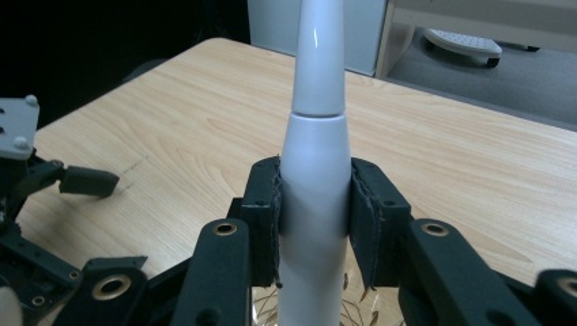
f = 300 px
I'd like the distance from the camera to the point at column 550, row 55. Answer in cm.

156.8

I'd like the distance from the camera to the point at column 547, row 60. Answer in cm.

153.2

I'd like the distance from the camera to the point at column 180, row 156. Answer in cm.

30.6

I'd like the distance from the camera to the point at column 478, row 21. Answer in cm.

104.8

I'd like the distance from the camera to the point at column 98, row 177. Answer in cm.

25.5

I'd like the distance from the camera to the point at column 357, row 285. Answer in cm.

20.2

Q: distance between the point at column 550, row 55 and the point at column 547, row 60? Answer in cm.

7.1

